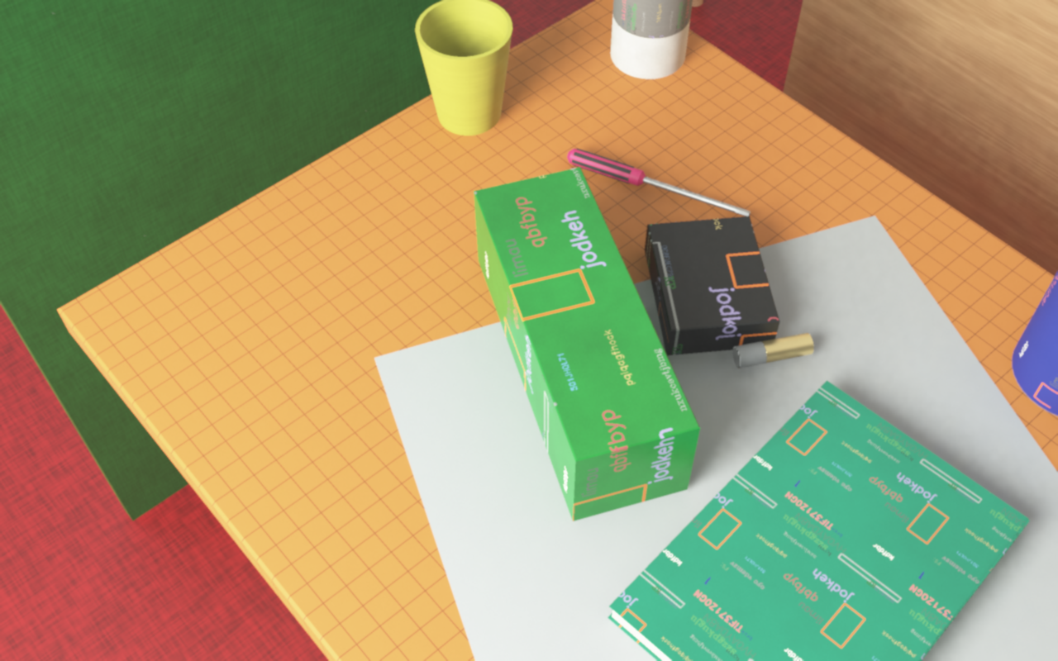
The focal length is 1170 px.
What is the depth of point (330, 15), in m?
1.115
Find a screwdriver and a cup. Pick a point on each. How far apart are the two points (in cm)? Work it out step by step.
Screwdriver: pixel (636, 177), depth ≈ 84.4 cm
Cup: pixel (470, 78), depth ≈ 83.1 cm
Difference across the image ≈ 13.8 cm
Depth difference = 84.4 - 83.1 = 1.3 cm
Total distance = √(difference across the image² + depth difference²) = √(13.8² + 1.3²) = 13.9 cm
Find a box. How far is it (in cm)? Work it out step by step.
Location: (709, 285)
Edge pixels: (654, 294), (764, 271)
Size in pixels = √((764 - 654)² + (294 - 271)²) = 112 px
Real size ≈ 7.4 cm
Distance = focal length · real size / size in pixels = 1170 · 7.4 / 112 = 77.3 cm
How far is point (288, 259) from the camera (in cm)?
81.4
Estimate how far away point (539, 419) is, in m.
0.719
